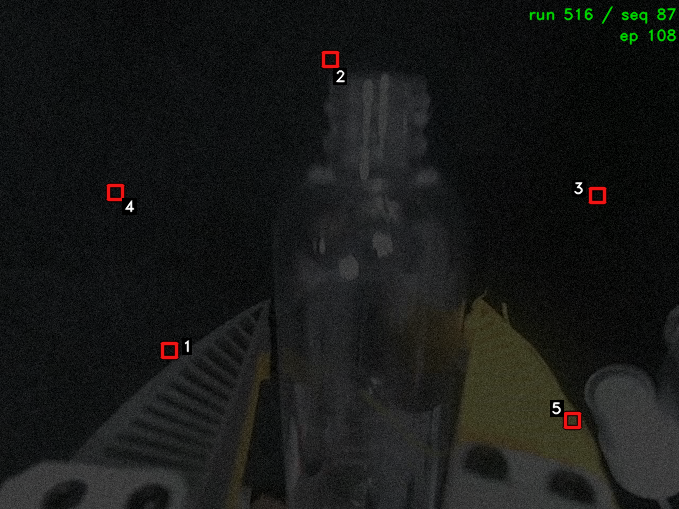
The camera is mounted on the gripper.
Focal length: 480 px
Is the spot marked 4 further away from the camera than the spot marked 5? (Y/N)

Y

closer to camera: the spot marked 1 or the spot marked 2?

the spot marked 2

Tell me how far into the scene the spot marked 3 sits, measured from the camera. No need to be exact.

roughly 122 millimetres

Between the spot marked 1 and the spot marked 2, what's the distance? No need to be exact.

roughly 92 millimetres

